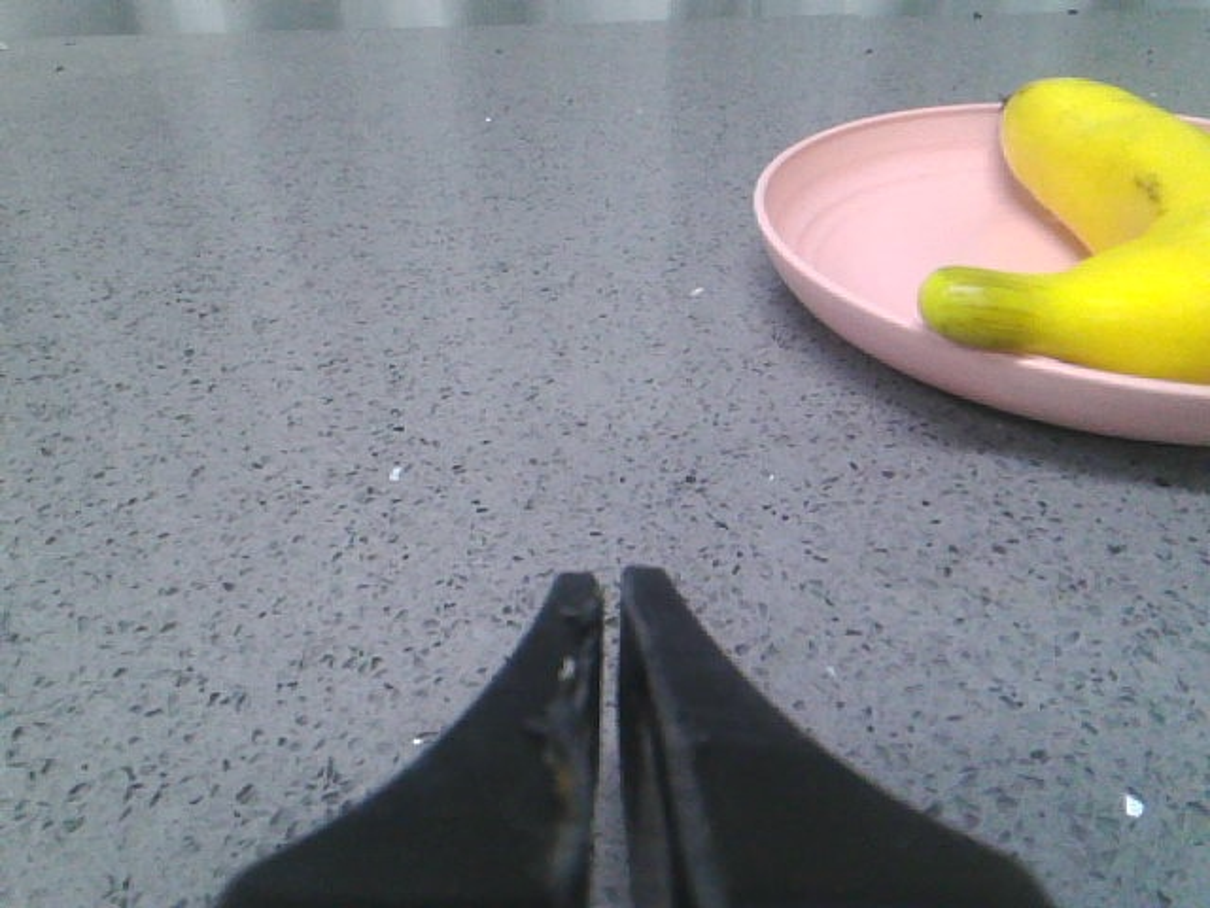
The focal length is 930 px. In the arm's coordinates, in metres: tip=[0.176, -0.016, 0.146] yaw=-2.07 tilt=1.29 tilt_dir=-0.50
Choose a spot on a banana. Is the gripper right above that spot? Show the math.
Banana: at (1116, 165)
Where the gripper would land: (591, 856)
Gap right in the image ≈ 0.147 m
Gap up in the image ≈ 0.186 m
Image right, in the arm's axes = (cos(yaw), sin(yaw)) = (cos(-2.07), sin(-2.07)) = (-0.479, -0.878)
Image up, in the arm's axes = (-sin(yaw), cos(yaw)) = (0.878, -0.479)
Move = gap right * image right + gap up * image up = 0.147 * (-0.479, -0.878) + 0.186 * (0.878, -0.479) = (0.093, -0.218) m
Goal = tip + move = (0.176, -0.016) + (0.093, -0.218) = (0.269, -0.234) m
Length of the move = sqrt(0.093^2 + (-0.218)^2) = 0.237 m
Lined up (within 0.02 m)? 0.237 >= 0.02, so no
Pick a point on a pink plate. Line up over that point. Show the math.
Pink plate: at (883, 199)
Where the gripper would land: (591, 856)
Gap right in the image ≈ 0.100 m
Gap up in the image ≈ 0.238 m
Image right, in the arm's axes = (cos(yaw), sin(yaw)) = (cos(-2.07), sin(-2.07)) = (-0.479, -0.878)
Image up, in the arm's axes = (-sin(yaw), cos(yaw)) = (0.878, -0.479)
Move = gap right * image right + gap up * image up = 0.100 * (-0.479, -0.878) + 0.238 * (0.878, -0.479) = (0.161, -0.202) m
Goal = tip + move = (0.176, -0.016) + (0.161, -0.202) = (0.337, -0.218) m
Length of the move = sqrt(0.161^2 + (-0.202)^2) = 0.258 m
Lined up to begin with (within 0.02 m)? 0.258 >= 0.02, so no
